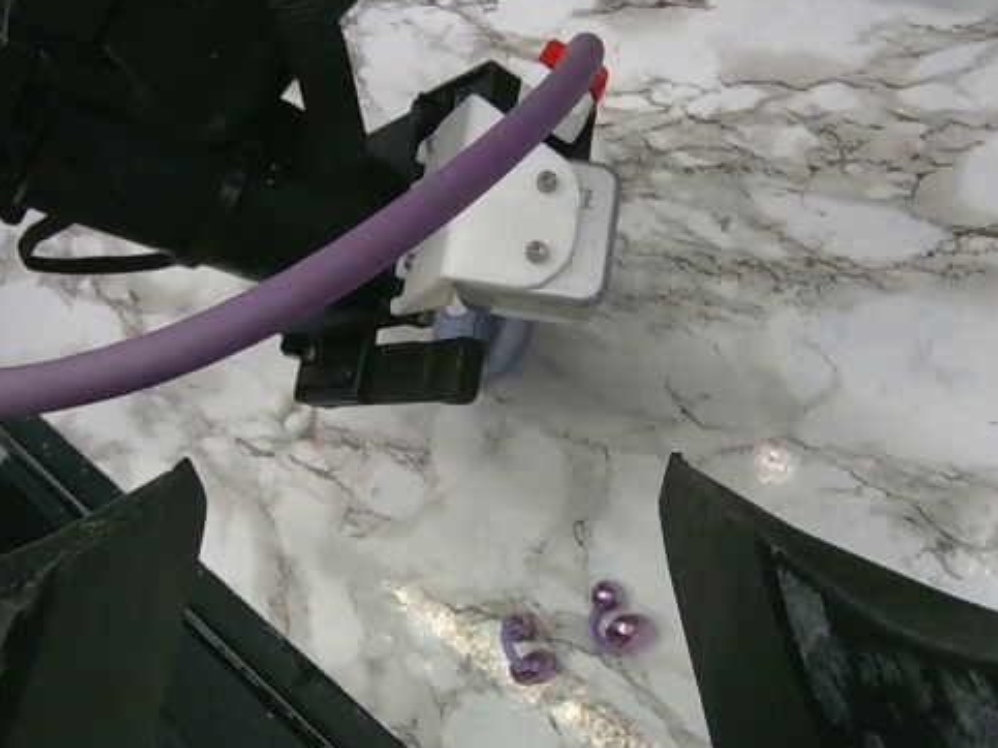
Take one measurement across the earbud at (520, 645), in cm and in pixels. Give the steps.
True span ≈ 2.9 cm
Endpoints: (504, 620), (543, 681)
Span in pixels = sqrt((543 - 504)^2 + (681 - 620)^2) = 72 px
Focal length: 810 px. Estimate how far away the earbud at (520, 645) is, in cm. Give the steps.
Depth = focal length * true span / span in pixels = 810 * 2.9 / 72 = 32.6 cm
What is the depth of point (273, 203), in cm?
24.7
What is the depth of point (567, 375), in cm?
37.6
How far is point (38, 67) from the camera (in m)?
0.191
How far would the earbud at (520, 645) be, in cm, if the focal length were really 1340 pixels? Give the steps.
Depth = focal length * true span / span in pixels = 1340 * 2.9 / 72 = 54.0 cm
